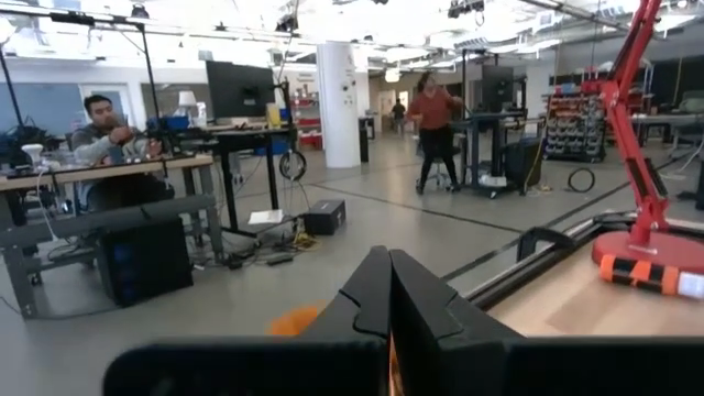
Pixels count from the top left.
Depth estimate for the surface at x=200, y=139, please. Maybe 281.9 cm.
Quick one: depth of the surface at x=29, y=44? About 434.5 cm from the camera.
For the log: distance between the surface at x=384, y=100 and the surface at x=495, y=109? Looks like 239.9 cm.
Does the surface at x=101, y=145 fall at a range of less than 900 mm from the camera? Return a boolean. False
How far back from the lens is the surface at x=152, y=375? 3.6 cm.
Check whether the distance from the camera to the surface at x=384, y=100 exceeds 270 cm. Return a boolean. True
